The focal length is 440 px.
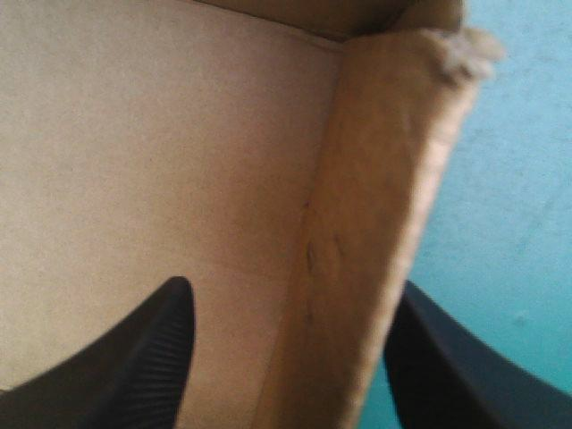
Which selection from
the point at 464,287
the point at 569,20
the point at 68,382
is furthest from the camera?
the point at 464,287

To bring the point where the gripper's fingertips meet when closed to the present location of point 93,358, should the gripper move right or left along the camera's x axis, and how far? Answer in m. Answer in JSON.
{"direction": "left", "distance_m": 0.035}

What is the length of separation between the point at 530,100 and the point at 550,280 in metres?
0.07

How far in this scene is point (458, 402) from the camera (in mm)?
75

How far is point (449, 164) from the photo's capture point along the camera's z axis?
0.16 m

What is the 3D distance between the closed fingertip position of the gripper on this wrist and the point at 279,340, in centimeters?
5.3

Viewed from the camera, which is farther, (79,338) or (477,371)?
(79,338)

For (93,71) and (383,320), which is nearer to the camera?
(383,320)

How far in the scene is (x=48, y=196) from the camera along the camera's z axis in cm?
17.0

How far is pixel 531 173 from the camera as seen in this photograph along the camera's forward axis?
15.8 centimetres

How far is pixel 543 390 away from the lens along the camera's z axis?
72 mm

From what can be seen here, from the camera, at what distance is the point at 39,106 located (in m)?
0.16

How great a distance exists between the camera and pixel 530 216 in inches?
6.35

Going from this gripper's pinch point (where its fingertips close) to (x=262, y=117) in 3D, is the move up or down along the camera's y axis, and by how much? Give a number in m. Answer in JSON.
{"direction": "up", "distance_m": 0.059}

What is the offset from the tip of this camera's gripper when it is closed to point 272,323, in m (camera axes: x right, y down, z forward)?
(-0.006, 0.020, 0.055)

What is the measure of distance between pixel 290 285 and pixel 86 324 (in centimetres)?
8.8

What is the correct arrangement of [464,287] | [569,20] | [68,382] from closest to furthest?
[68,382] < [569,20] < [464,287]

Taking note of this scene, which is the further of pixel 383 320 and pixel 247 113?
pixel 247 113

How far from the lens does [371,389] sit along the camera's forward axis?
0.606 ft

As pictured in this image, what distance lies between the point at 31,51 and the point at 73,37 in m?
0.02

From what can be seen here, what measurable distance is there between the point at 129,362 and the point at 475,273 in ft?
0.44

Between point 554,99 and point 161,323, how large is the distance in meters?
0.14

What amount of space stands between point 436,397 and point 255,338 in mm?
105

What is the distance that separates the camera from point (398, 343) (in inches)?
4.24

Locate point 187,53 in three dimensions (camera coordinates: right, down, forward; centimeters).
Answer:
(-3.4, -4.9, 15.5)

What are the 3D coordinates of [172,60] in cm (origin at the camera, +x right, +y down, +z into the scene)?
(-3.9, -4.7, 15.6)

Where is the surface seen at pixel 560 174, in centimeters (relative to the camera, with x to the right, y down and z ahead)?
(9.7, -0.7, 15.7)
